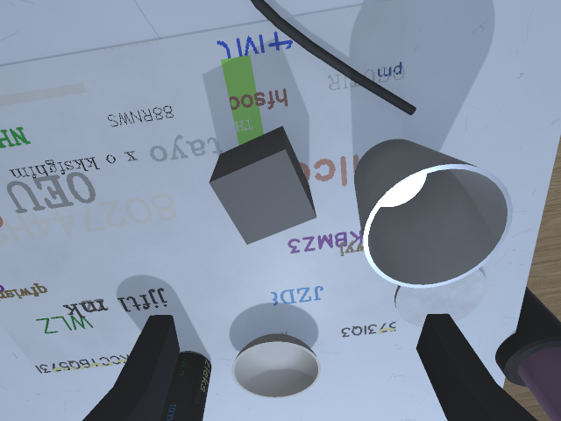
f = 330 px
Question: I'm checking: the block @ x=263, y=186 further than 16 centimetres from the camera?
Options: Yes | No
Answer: Yes

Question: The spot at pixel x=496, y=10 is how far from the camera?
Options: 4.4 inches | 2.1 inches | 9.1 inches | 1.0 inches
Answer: 9.1 inches

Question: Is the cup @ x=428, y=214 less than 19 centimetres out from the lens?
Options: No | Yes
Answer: No

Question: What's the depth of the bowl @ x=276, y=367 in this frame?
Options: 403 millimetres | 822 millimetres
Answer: 403 millimetres

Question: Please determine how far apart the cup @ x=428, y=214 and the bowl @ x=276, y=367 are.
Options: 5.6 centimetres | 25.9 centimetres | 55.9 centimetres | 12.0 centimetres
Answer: 25.9 centimetres

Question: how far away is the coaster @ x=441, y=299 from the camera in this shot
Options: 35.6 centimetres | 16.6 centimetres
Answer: 35.6 centimetres

